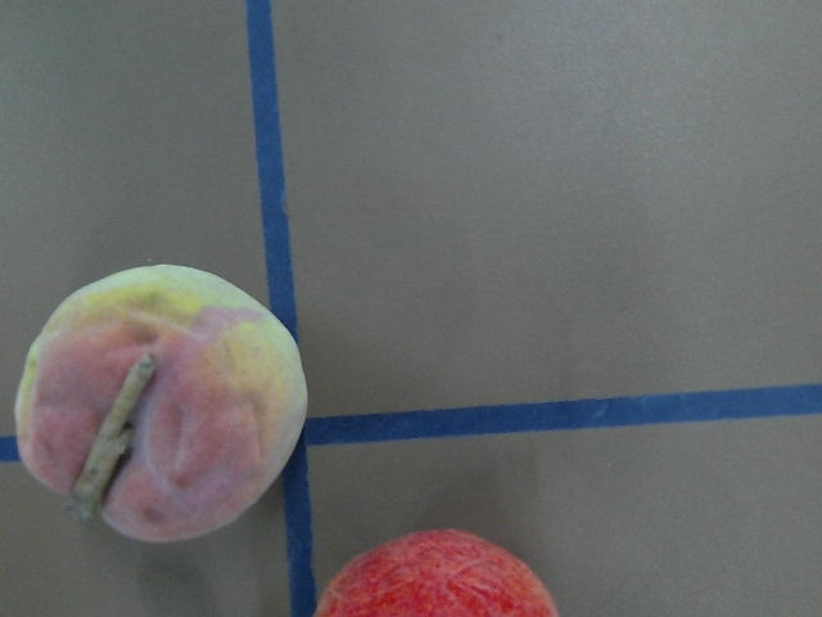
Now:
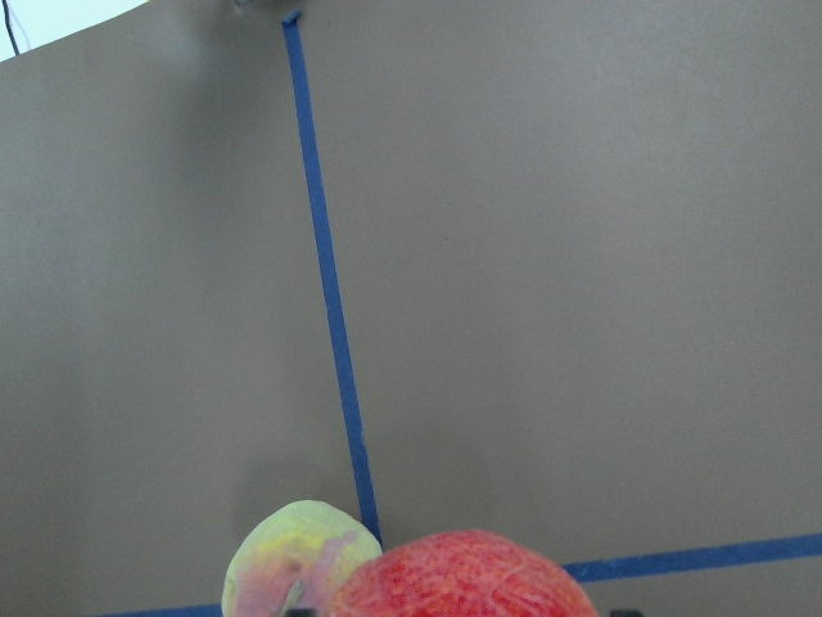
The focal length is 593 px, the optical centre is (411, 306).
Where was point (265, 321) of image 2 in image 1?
[151, 23]
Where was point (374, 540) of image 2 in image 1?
[286, 333]
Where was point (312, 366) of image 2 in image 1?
[218, 94]
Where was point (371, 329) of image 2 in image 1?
[316, 44]
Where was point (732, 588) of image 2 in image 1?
[812, 444]
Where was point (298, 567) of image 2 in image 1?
[152, 337]
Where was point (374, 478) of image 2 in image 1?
[297, 264]
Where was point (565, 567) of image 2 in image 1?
[573, 405]
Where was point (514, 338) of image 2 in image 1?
[534, 71]
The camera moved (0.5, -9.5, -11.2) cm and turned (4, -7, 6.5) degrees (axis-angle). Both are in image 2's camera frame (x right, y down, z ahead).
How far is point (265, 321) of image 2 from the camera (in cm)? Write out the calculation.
Same point in image 1: (151, 23)
Lens distortion: small
Without the rotation = (151, 23) rotated by (-4, 7, -6.5) degrees = (214, 108)
Disparity in y = 108 - 321 = -213 px
Pixels from centre = 108 - 306 = -198 px
Depth = (focal length · move down - pixels from centre · move ahead) / disparity = (593 · (-9.5) - (-198) · (-11.2)) / (-213) = (-5633.5 - 2217.6) / (-213) = -7851.1 / (-213) = 36.9 cm
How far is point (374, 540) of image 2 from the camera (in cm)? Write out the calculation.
Same point in image 1: (286, 333)
Lens distortion: small
Without the rotation = (286, 333) rotated by (-4, 7, -6.5) degrees = (366, 384)
Disparity in y = 384 - 540 = -156 px
Pixels from centre = 384 - 306 = 78 px
Depth = (focal length · move down - pixels from centre · move ahead) / disparity = (593 · (-9.5) - 78 · (-11.2)) / (-156) = (-5633.5 - (-873.6)) / (-156) = -4759.9 / (-156) = 30.5 cm
